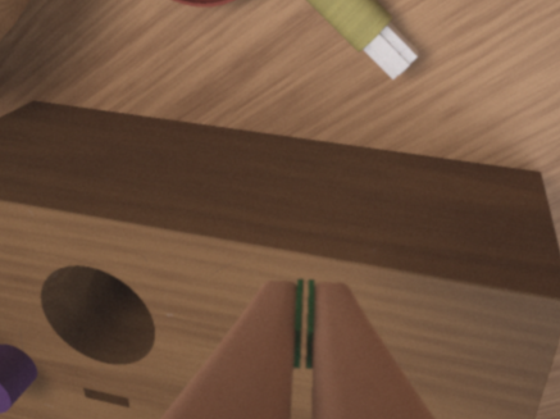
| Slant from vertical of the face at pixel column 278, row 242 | 1° |
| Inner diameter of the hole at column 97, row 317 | 4 cm |
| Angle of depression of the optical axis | 55° |
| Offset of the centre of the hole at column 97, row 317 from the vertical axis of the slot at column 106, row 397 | 4 cm |
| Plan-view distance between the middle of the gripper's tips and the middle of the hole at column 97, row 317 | 10 cm |
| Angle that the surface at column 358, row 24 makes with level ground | 0° |
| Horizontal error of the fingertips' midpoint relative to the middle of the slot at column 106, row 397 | 12 cm |
